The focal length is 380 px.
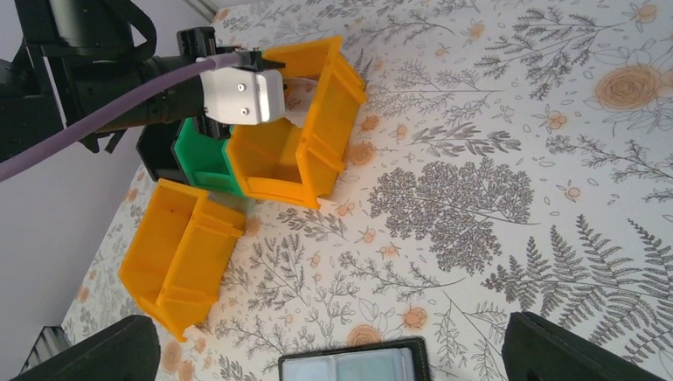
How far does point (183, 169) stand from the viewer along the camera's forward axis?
0.531 metres

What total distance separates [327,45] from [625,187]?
0.991 ft

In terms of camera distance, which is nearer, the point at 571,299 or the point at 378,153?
the point at 571,299

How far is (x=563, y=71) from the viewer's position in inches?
13.13

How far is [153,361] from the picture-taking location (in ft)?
0.306

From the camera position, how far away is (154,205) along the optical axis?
1.632 ft

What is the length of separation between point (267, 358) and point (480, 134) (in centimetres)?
31.6

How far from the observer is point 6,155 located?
0.832ft

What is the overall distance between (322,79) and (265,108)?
0.344 ft

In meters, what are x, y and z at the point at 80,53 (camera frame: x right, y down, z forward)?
(-0.183, -0.098, 0.263)

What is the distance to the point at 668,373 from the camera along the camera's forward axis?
229 mm

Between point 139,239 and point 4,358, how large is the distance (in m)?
0.477

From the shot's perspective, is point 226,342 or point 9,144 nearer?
point 9,144

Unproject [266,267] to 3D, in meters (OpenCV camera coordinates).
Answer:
(-0.085, 0.093, 0.446)

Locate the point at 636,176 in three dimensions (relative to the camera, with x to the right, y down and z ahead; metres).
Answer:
(0.217, -0.010, 0.275)

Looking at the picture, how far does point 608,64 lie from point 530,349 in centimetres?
32.4

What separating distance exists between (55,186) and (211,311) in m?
0.446

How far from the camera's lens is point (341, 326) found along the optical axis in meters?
0.362

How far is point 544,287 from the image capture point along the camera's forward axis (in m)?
0.281

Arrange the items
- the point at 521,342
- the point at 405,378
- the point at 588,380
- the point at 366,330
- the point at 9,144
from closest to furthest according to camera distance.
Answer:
the point at 588,380 → the point at 521,342 → the point at 9,144 → the point at 405,378 → the point at 366,330

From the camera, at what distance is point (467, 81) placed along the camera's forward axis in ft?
1.262

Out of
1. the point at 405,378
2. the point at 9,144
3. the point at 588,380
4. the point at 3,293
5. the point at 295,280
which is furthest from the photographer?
the point at 3,293

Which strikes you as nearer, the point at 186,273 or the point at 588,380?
the point at 588,380
